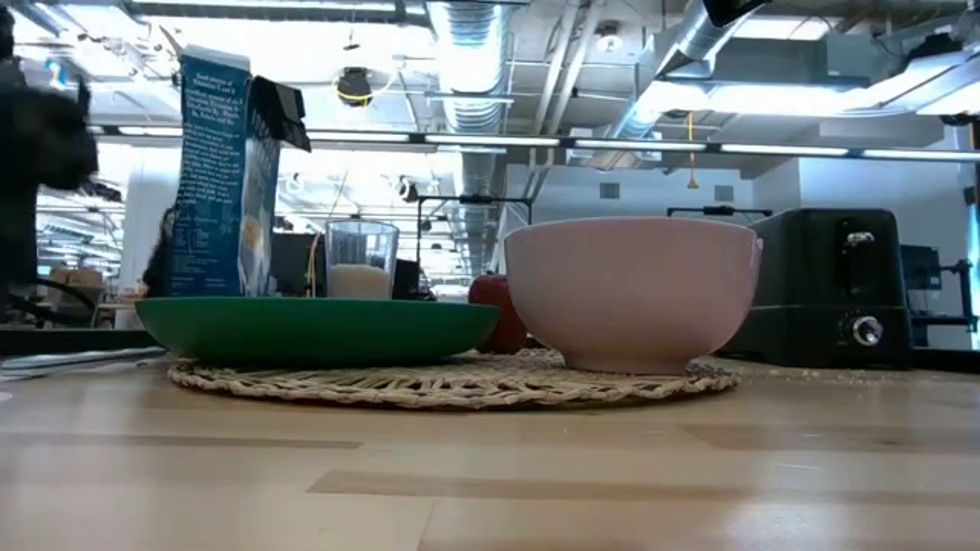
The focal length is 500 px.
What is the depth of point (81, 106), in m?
0.296
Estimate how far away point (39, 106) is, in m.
0.273
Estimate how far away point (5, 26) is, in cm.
50.5
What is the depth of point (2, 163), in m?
0.288
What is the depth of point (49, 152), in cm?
33.9
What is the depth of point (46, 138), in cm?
34.0
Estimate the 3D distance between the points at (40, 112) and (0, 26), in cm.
36.8
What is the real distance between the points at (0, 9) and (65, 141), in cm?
35.2
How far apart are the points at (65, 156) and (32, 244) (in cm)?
7.6
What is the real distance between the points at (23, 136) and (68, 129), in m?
0.025
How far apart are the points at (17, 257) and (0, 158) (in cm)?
5.8
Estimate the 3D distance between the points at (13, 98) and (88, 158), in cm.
10.6
